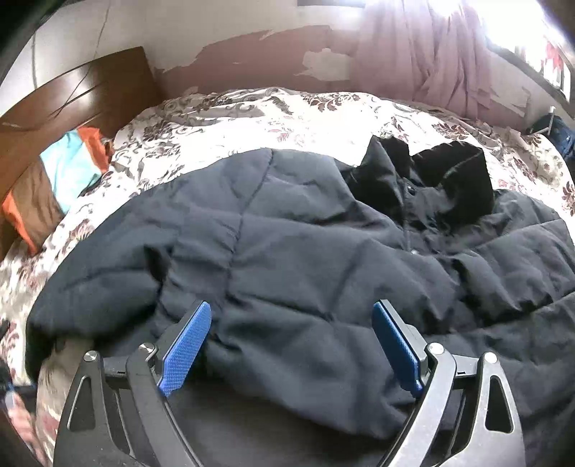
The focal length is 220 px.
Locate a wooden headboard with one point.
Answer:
[72,93]

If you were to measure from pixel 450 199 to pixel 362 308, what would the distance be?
216 millimetres

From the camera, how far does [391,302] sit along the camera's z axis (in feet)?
0.503

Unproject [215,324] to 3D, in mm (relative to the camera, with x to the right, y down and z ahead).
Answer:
(-50, 55, 132)

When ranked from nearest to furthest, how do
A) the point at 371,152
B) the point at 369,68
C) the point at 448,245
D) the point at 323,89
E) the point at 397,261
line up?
the point at 397,261, the point at 448,245, the point at 371,152, the point at 369,68, the point at 323,89

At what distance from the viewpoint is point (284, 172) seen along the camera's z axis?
24.6 centimetres

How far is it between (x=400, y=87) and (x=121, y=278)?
3.606ft

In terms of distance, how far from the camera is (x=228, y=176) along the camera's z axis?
0.230 meters

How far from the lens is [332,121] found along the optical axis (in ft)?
1.886

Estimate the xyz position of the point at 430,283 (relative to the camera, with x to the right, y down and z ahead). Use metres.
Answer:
(0.127, 0.038, 0.169)

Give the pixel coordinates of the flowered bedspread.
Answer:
[270, 115]

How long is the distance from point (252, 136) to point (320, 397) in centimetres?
39.7

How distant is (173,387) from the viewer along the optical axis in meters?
0.061

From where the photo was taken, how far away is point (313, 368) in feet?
0.377

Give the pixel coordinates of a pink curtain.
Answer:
[431,54]

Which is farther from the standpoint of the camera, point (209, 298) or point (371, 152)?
point (371, 152)

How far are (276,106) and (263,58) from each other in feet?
1.523

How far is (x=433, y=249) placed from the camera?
234 mm

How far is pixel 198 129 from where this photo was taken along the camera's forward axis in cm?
65.2

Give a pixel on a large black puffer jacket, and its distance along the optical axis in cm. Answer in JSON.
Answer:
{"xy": [306, 251], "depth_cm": 17.0}

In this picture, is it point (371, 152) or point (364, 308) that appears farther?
point (371, 152)
